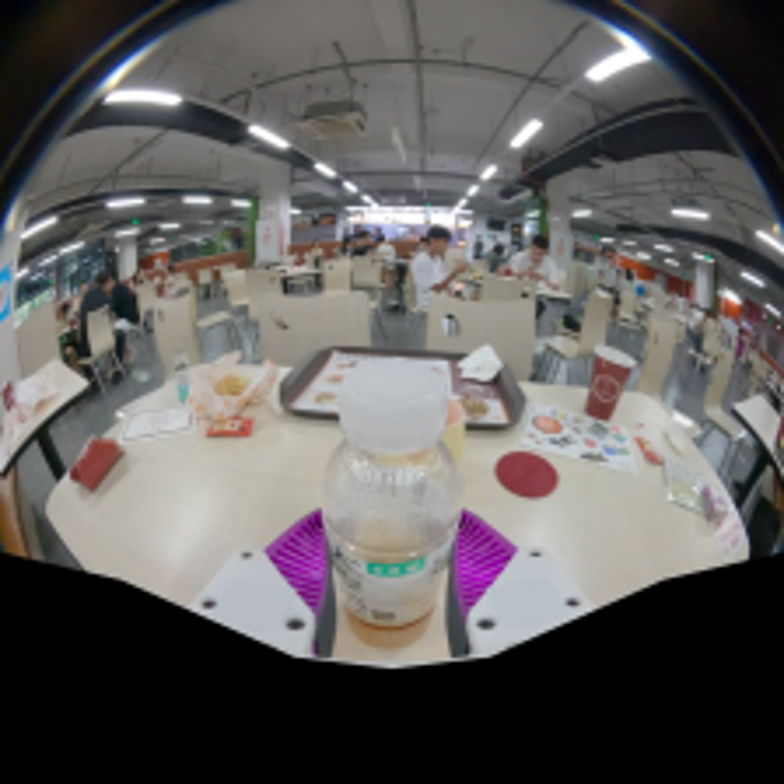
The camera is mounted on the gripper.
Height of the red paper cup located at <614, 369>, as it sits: 119 mm
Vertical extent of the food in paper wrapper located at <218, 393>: 64 mm
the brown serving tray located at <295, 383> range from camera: 543 mm
